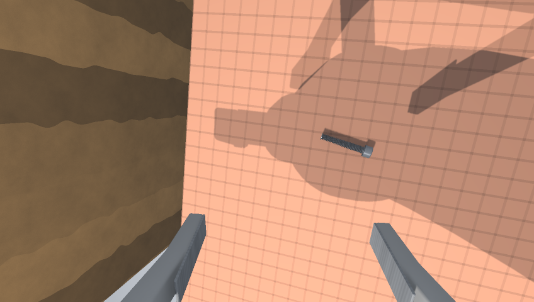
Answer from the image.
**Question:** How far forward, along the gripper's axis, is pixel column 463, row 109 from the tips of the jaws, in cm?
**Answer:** Pixel column 463, row 109 is 8.6 cm ahead.

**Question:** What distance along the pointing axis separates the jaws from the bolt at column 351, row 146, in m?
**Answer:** Still 0.089 m.

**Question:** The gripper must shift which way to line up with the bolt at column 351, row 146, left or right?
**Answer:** Should be right.

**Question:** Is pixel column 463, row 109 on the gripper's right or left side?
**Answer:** Right, I think.

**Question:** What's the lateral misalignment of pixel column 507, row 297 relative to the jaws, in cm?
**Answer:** I'd say 17.7 cm to the right.

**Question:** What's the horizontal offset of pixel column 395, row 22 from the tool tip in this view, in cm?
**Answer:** 8.1 cm to the right.

